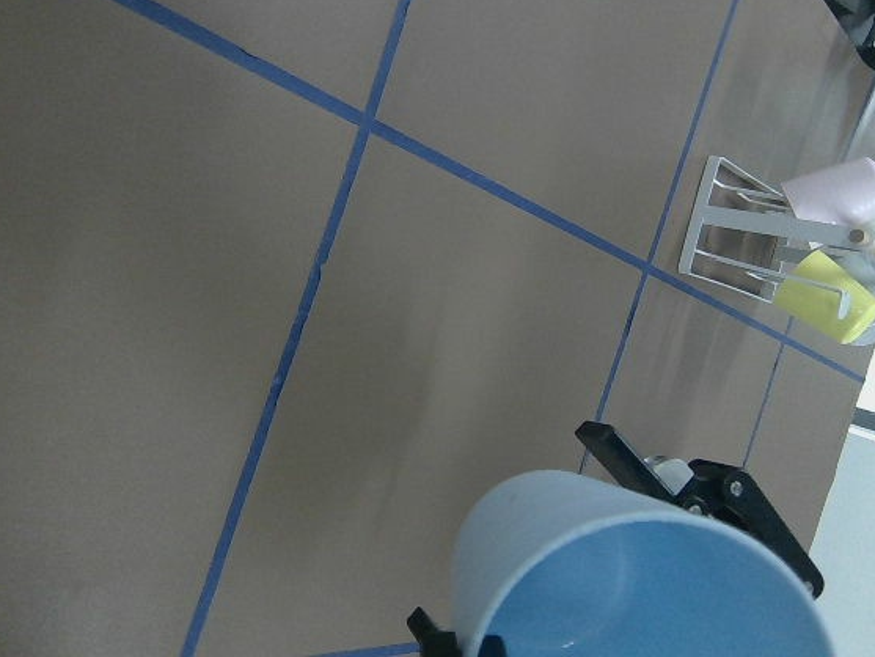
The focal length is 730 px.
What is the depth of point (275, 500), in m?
0.511
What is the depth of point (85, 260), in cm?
39.5
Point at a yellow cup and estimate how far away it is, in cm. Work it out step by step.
Location: (812, 304)
Edge pixels: (810, 324), (848, 274)
Span in pixels = √((848 - 810)² + (324 - 274)²) = 63 px
Physical span ≈ 6.5 cm
Depth = focal length × physical span / span in pixels = 730 × 6.5 / 63 = 75.3 cm
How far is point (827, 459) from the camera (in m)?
1.252
